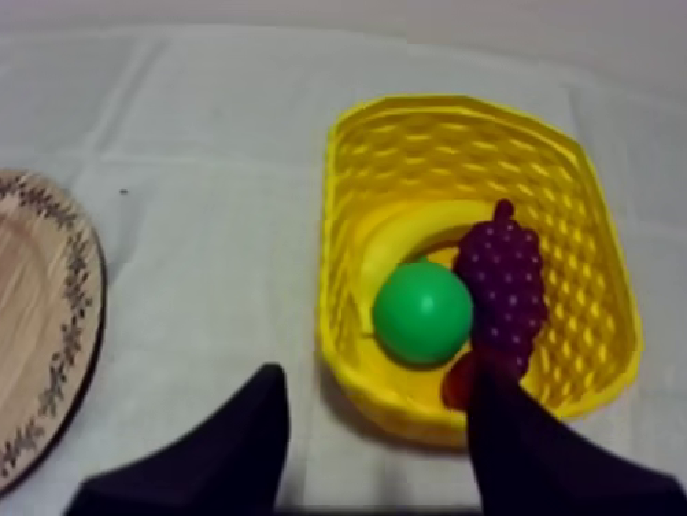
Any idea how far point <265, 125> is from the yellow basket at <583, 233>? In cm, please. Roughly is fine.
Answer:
28 cm.
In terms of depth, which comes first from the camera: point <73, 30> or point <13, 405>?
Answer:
Point <13, 405>.
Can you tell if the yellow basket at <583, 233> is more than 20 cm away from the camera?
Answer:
Yes.
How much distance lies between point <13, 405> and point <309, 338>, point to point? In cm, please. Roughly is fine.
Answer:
22 cm.
